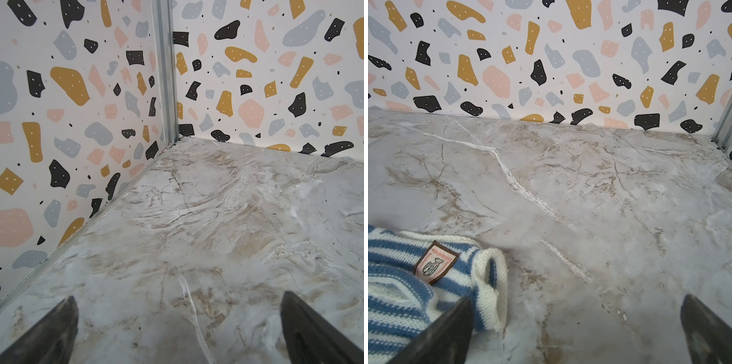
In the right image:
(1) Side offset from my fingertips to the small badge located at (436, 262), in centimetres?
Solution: Approximately 13.1 cm to the left.
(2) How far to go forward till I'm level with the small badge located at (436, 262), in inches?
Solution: Around 3.4 in to go.
